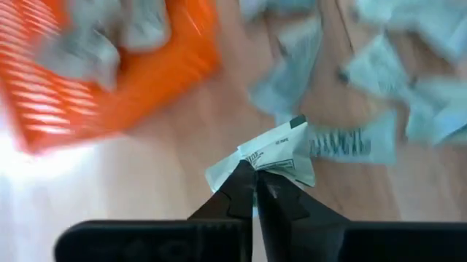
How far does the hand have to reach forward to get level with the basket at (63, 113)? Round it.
3 centimeters

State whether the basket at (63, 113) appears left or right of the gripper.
left

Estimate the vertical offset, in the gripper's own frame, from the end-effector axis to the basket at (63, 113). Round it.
up: 2 centimeters

